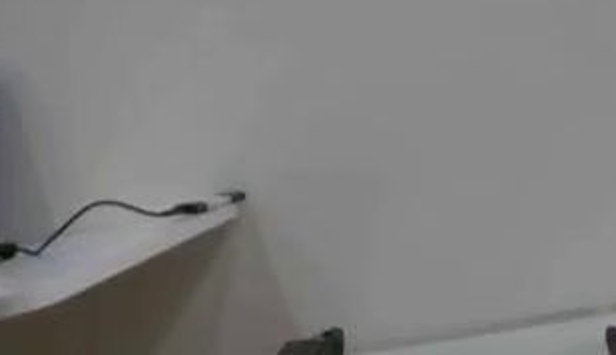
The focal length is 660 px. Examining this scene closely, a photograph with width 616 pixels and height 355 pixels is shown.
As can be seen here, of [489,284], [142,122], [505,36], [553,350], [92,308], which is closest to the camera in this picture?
[553,350]

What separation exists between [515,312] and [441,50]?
0.314m

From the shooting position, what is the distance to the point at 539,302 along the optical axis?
72.9cm

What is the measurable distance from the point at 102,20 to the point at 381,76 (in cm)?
35.0

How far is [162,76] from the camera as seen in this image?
841 mm

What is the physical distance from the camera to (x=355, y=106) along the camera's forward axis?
2.510 feet

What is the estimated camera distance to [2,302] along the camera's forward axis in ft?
1.699

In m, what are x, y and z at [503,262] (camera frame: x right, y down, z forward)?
(0.226, 0.098, 0.736)

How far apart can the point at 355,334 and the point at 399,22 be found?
37.6cm

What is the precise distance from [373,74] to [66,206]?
44.0 cm

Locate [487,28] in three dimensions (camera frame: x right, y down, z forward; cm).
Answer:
(19.6, -16.3, 70.0)

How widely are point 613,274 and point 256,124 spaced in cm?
45.2

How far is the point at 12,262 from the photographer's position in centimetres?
71.2

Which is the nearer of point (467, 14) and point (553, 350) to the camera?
point (553, 350)

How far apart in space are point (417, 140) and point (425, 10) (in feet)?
0.473

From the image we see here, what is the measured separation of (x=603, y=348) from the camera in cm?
61.5

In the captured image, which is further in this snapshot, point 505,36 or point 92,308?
point 92,308

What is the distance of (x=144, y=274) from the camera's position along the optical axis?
0.893 m

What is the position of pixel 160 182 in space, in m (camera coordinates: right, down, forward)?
(-0.177, 0.006, 0.865)

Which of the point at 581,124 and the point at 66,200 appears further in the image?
the point at 66,200

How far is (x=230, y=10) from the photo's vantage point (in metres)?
0.798

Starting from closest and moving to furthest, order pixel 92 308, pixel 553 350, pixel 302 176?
pixel 553 350
pixel 302 176
pixel 92 308

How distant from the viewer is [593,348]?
621 mm
